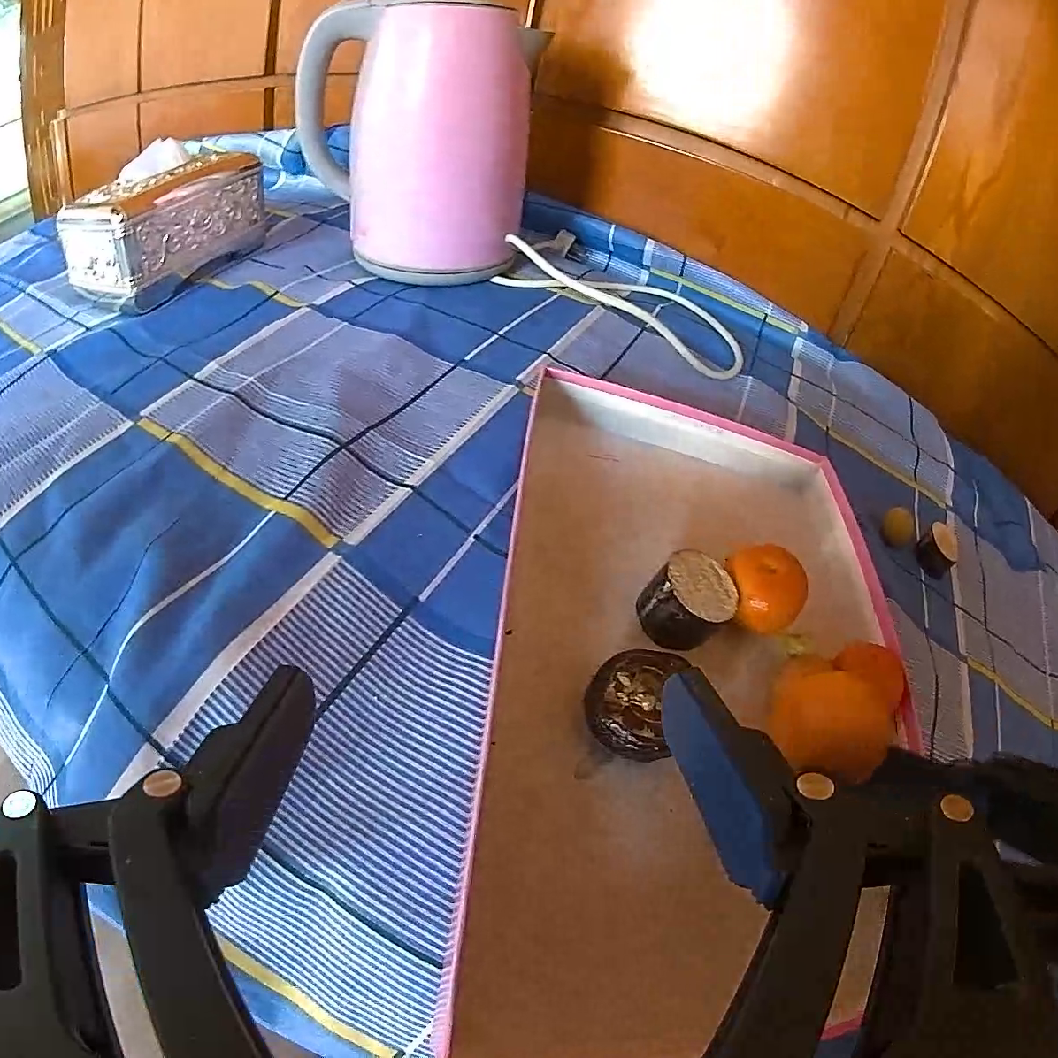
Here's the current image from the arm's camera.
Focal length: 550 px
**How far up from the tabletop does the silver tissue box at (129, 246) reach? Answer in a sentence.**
In this pose, the height of the silver tissue box at (129, 246) is 0.091m.

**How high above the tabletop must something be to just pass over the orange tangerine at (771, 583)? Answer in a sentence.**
Measured up from the tabletop, the highest point of the orange tangerine at (771, 583) is at 0.032m.

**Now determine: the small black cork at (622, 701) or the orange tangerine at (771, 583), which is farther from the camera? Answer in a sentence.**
Between the small black cork at (622, 701) and the orange tangerine at (771, 583), the greater distance from the camera belongs to the orange tangerine.

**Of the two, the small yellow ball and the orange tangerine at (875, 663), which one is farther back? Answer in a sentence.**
Checking the small yellow ball against the orange tangerine at (875, 663), the farther from the camera turns out to be the small yellow ball.

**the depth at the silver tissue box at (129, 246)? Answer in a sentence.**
The scene depth at the silver tissue box at (129, 246) is 0.306m.

